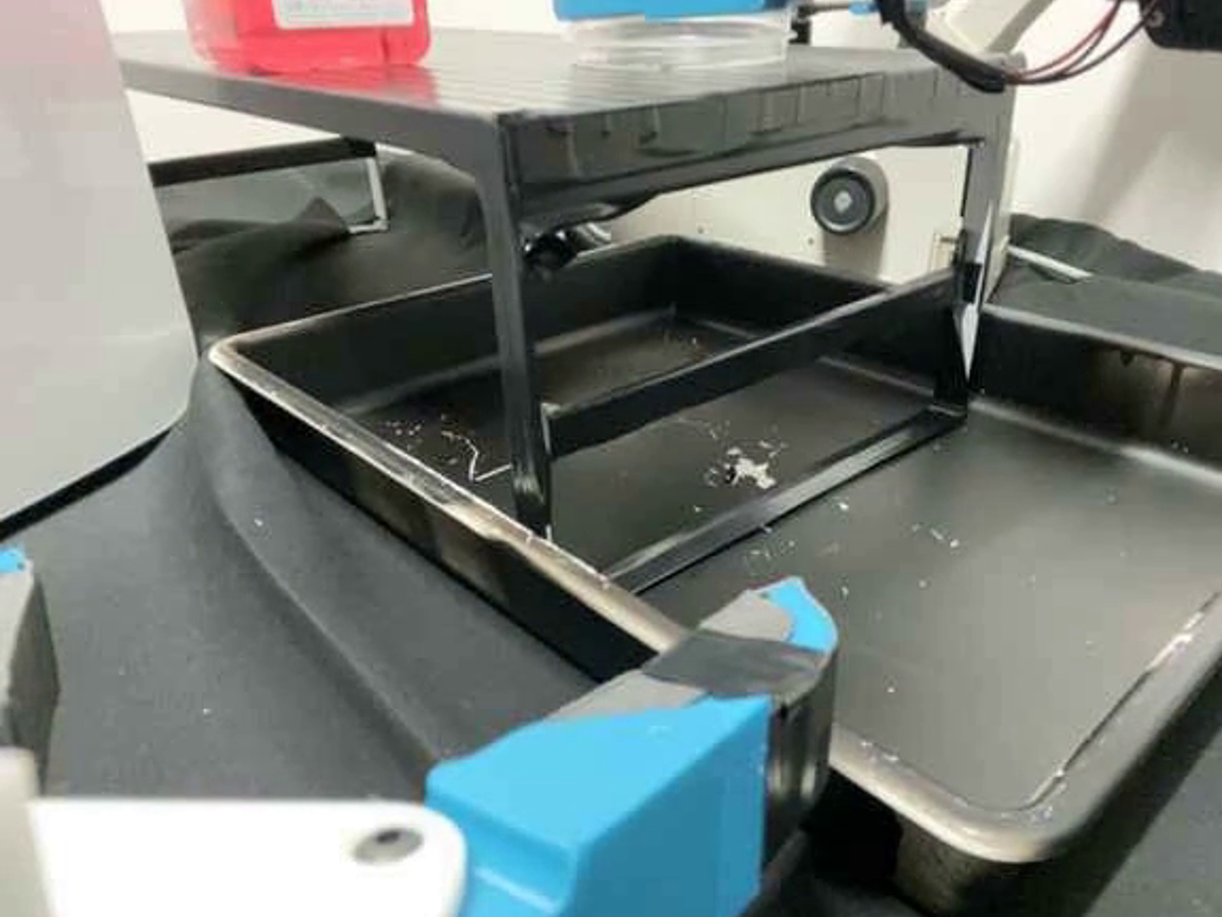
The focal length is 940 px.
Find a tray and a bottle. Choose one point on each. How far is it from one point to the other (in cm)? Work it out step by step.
Tray: at (1040, 580), depth ≈ 31.2 cm
Bottle: at (242, 32), depth ≈ 31.6 cm
Difference across the image ≈ 31.7 cm
Depth difference = 31.6 - 31.2 = 0.4 cm
Straight-line distance = √(difference across the image² + depth difference²) = √(31.7² + 0.4²) = 31.7 cm
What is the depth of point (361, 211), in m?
0.742
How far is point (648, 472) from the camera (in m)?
0.380
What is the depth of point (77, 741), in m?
0.252
